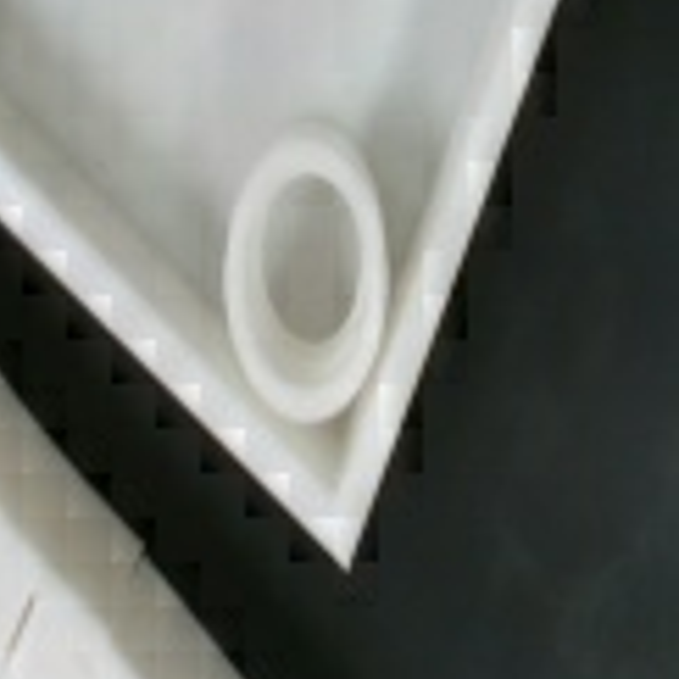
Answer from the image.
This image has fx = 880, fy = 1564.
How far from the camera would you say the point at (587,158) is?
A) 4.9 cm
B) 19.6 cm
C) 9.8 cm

B) 19.6 cm

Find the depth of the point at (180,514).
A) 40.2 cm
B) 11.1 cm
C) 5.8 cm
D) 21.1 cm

D) 21.1 cm

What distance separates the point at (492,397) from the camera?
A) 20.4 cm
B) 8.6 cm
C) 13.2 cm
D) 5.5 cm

A) 20.4 cm

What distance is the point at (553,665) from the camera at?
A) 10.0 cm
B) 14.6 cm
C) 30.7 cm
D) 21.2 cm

D) 21.2 cm

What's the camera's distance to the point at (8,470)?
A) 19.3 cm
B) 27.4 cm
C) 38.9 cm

A) 19.3 cm

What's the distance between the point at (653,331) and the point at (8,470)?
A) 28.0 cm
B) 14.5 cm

B) 14.5 cm

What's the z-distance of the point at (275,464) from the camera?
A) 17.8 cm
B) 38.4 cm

A) 17.8 cm

